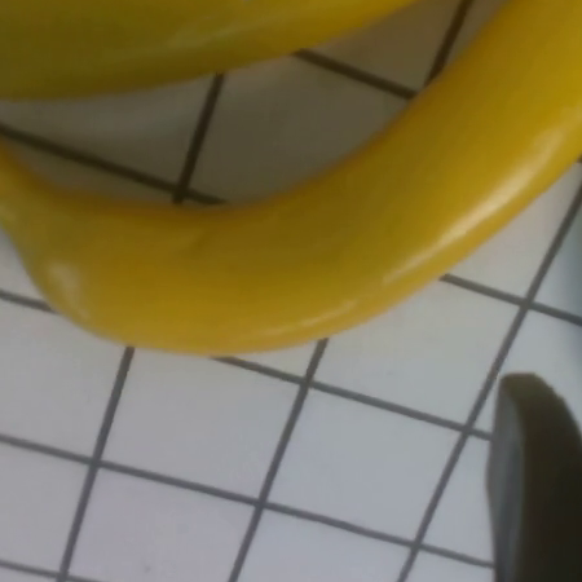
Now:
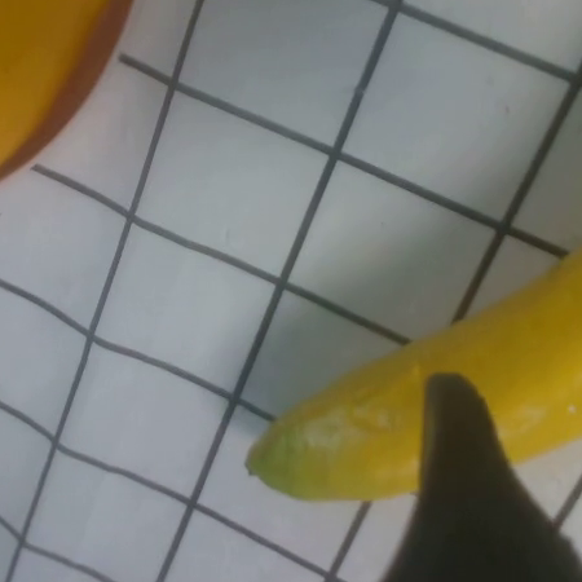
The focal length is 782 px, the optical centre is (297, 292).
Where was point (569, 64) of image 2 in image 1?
out of view
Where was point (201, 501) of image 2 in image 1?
out of view
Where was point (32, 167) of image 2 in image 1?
out of view
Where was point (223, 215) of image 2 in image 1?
out of view
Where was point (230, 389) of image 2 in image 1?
out of view
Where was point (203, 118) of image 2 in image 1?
out of view
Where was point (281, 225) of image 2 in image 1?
out of view
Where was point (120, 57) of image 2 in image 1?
out of view
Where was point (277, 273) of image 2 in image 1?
out of view
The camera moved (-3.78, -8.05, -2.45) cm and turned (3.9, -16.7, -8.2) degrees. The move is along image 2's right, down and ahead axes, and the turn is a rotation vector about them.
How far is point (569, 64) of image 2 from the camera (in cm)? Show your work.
Match in image 1: out of view, so can't triangulate
Depth by eye ≈ 19.4 cm
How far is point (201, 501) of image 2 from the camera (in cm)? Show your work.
Match in image 1: out of view, so can't triangulate
Depth by eye ≈ 24.7 cm
